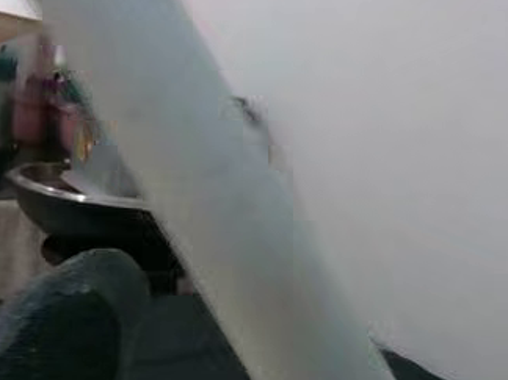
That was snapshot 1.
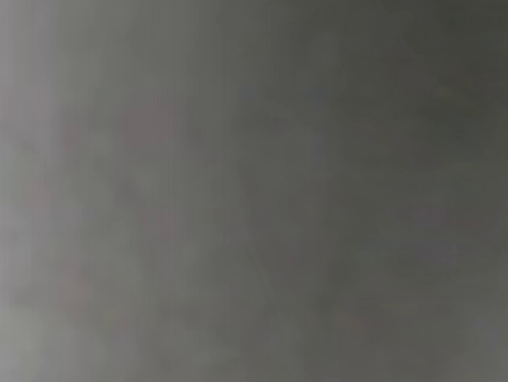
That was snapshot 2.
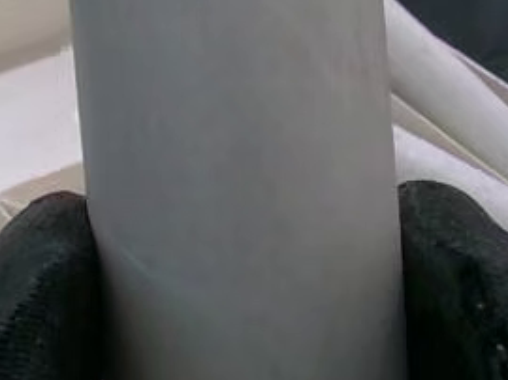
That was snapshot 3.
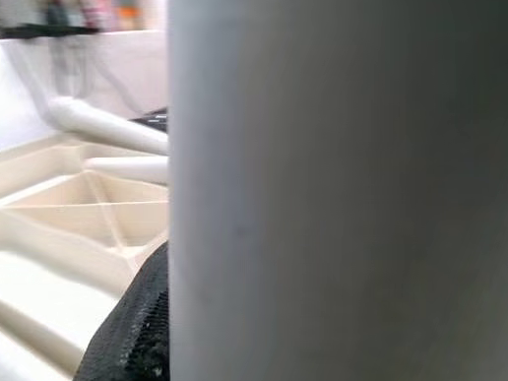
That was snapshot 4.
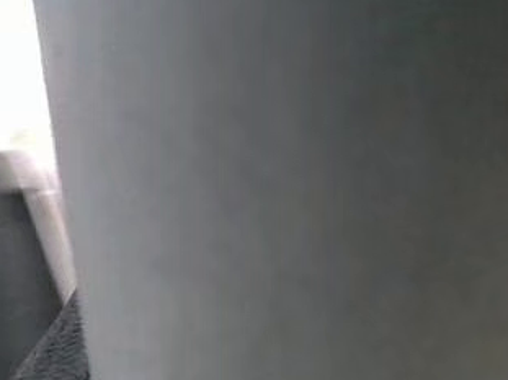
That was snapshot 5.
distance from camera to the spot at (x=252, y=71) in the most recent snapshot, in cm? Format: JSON {"value_cm": 4.3}
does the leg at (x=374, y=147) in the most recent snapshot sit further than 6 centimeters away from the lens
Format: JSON {"value": false}
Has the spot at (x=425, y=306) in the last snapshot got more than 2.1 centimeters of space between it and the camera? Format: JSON {"value": true}
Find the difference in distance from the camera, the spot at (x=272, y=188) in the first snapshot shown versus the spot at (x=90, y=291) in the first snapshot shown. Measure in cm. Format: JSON {"value_cm": 2.4}
